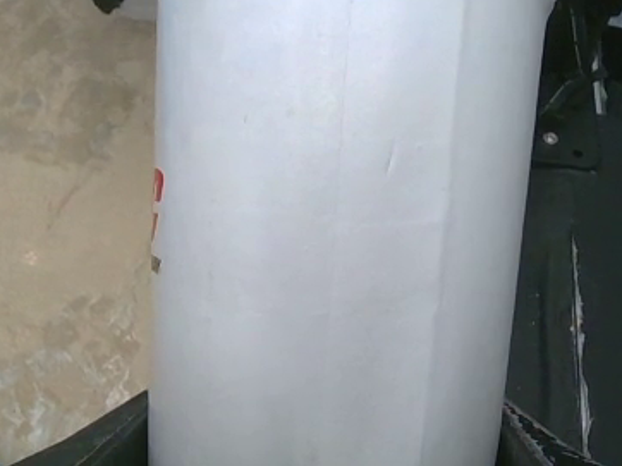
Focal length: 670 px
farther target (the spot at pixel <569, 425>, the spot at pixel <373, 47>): the spot at pixel <569, 425>
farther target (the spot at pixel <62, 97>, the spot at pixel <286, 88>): the spot at pixel <62, 97>
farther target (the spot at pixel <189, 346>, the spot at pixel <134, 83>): the spot at pixel <134, 83>
